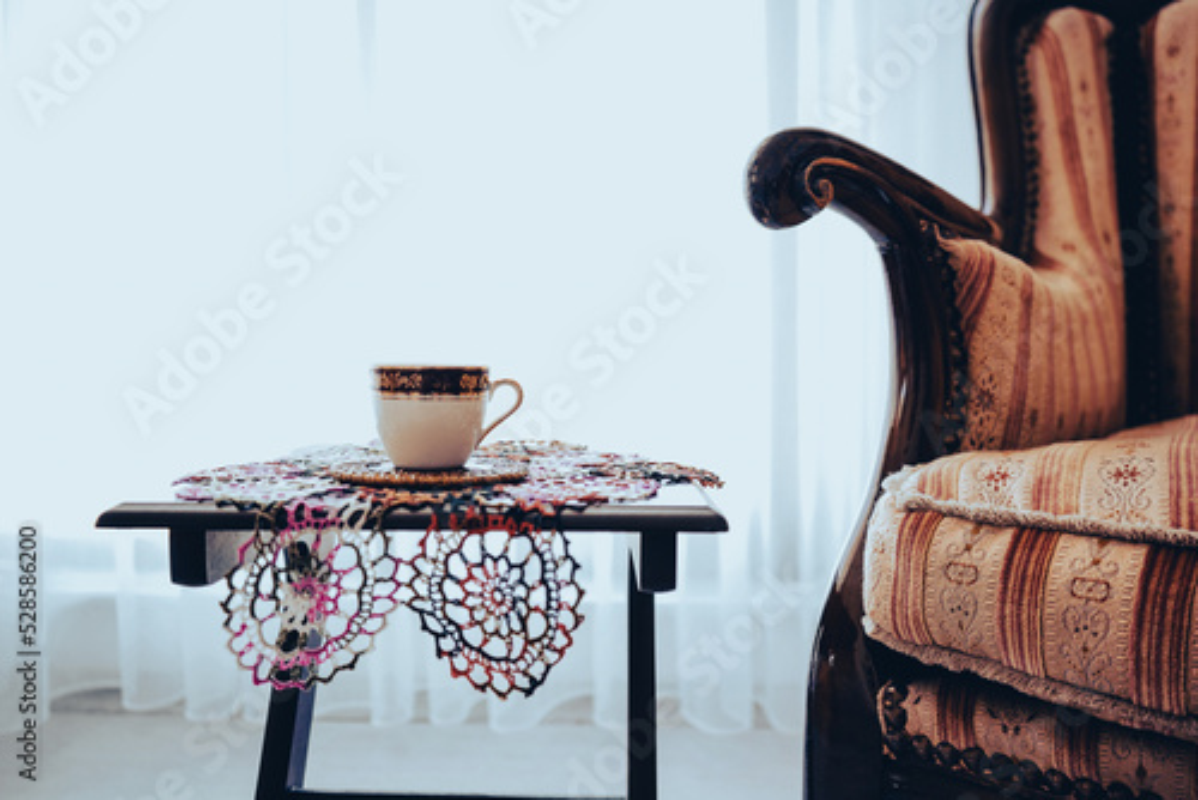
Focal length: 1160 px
Question: Camera-to-table top at pixel 231,528 range?
Answer: 75.1 cm.

Question: Guess the length of the white porcelain cup at pixel 434,413.
Answer: 10.7 cm.

Question: Okay, and how long is the saucer?
Answer: 14.7 cm.

Question: In the real world, how long is the table top at pixel 231,528?
Answer: 40.7 cm.

